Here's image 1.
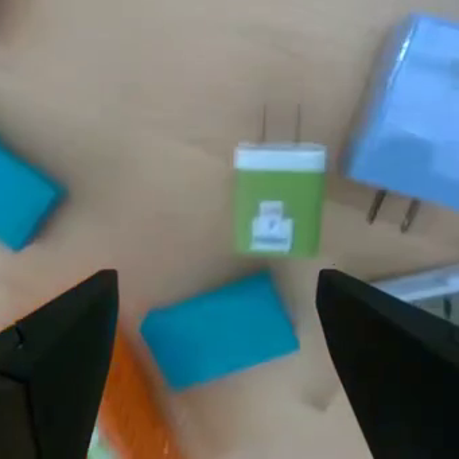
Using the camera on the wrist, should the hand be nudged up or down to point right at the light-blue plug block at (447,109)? Up.
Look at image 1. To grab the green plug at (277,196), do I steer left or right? Right.
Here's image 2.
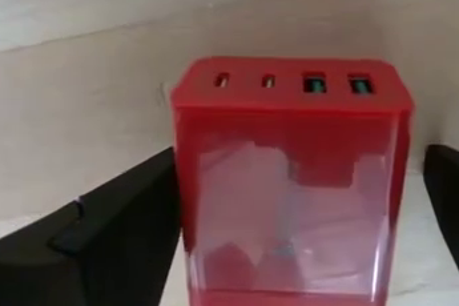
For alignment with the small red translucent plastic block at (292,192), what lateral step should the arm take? Left: 0.7 centimetres.
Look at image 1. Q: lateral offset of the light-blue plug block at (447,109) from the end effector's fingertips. Right: 7.5 centimetres.
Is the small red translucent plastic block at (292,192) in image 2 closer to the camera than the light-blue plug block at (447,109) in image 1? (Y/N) Y.
